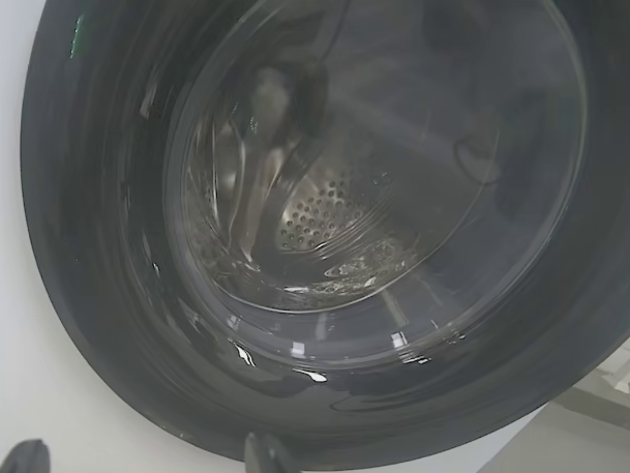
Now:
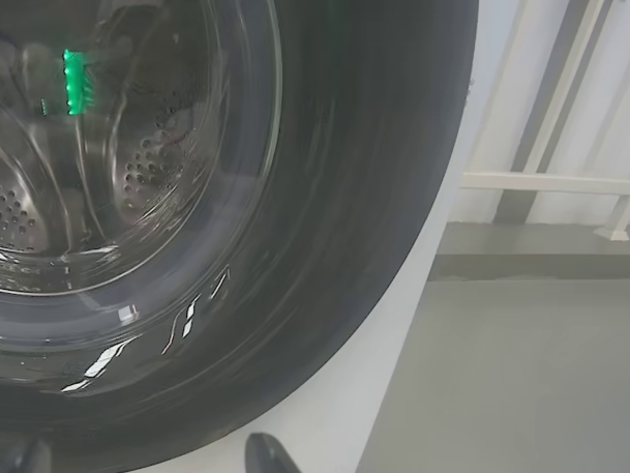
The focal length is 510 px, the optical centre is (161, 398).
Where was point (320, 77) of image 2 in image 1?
[582, 249]
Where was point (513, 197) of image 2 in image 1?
hidden
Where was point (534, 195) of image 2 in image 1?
hidden
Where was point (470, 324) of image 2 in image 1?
hidden
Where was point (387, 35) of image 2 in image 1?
out of view
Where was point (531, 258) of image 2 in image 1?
hidden
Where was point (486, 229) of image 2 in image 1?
hidden
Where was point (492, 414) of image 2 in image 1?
out of view
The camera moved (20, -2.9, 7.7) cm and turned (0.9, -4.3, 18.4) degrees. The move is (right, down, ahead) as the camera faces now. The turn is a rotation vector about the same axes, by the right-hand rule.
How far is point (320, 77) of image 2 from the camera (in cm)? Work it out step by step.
Same point in image 1: (582, 249)
Lens distortion: too large to triangulate
Estimated depth ≈ 26.5 cm
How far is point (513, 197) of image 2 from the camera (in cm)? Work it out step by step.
Same point in image 1: hidden, so can't triangulate
Estimated depth ≈ 147.7 cm
